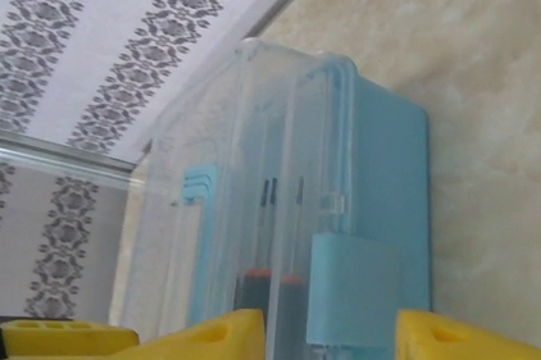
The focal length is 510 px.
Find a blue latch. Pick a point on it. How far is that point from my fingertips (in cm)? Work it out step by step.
Where the fingertips would meet: at (330, 334), depth ≈ 9.3 cm
Blue latch: at (359, 286), depth ≈ 22.2 cm
Ahead = object depth - fingertip depth = 22.2 - 9.3 = 12.9 cm
Right of the fingertips ≈ 1.4 cm
Down from the fingertips ≈ 2.7 cm
Total distance = sqrt(ahead^2 + right^2 + down^2) = sqrt(12.9^2 + 1.4^2 + 2.7^2) = 13.3 cm
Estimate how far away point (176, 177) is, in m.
0.289
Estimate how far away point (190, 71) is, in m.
0.690
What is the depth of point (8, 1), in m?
0.576
